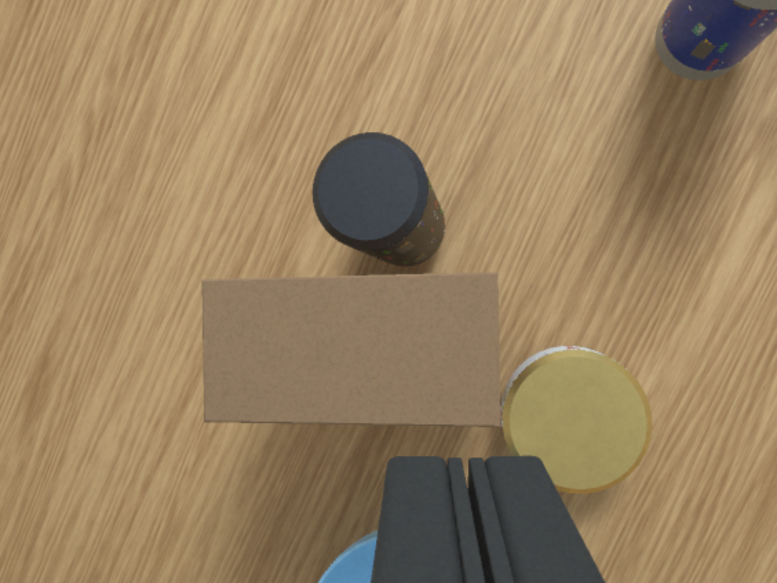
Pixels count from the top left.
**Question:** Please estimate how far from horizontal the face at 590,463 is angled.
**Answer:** around 0°

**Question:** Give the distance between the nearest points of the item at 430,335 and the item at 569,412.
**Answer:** around 11 mm

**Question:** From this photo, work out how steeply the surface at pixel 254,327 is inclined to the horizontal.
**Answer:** around 0°

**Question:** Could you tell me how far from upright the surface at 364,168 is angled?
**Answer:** around 90°

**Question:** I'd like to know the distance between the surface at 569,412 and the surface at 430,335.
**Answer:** around 155 mm

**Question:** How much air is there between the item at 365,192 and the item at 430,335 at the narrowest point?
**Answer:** around 13 mm

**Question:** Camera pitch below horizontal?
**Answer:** around 81°

